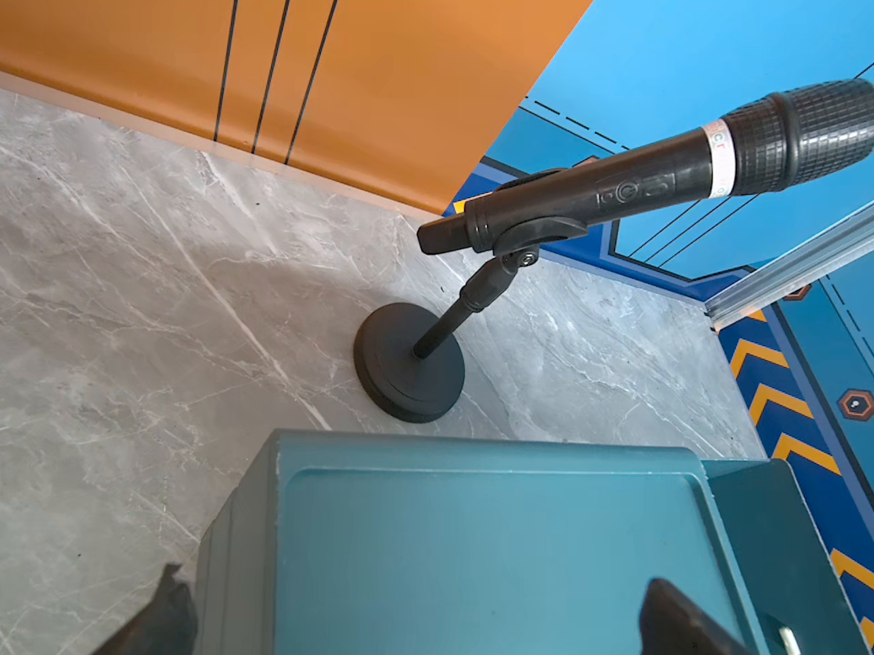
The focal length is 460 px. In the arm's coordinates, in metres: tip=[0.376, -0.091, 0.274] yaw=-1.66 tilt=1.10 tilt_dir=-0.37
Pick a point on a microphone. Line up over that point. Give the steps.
Microphone: pixel (806, 131)
Spot straight below the gripper: (361, 615)
Error right in the picture ≈ 0.172 m
Error up in the picture ≈ 0.186 m
Picture right, in the arm's axes = (cos(yaw), sin(yaw)) = (cos(-1.66), sin(-1.66)) = (-0.089, -0.996)
Picture up, in the arm's axes = (-sin(yaw), cos(yaw)) = (0.996, -0.089)
Move = error right × picture right + error up × picture up = 0.172 × (-0.089, -0.996) + 0.186 × (0.996, -0.089) = (0.170, -0.188) m
Target = tip + move = (0.376, -0.091) + (0.170, -0.188) = (0.546, -0.279) m
Distance to move = √(0.170² + (-0.188)²) = 0.253 m
Lined up before the move (within 0.02 m)? 0.253 ≥ 0.02, so no
